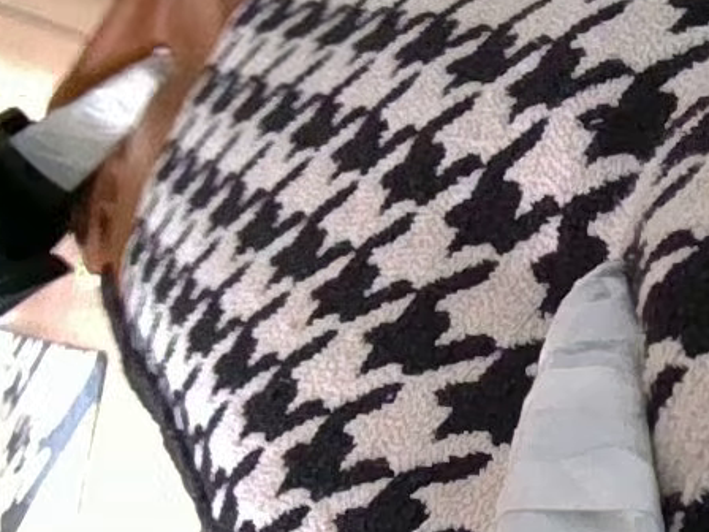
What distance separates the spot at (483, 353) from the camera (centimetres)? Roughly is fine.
15 cm
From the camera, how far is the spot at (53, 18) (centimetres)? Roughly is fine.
81 cm
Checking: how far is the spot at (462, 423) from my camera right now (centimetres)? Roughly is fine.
14 cm
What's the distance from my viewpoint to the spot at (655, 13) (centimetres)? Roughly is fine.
16 cm
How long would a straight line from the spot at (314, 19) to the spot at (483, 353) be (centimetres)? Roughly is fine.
13 cm
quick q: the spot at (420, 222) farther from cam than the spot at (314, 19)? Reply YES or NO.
NO
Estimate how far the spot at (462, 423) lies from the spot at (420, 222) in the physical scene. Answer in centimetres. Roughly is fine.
4 cm
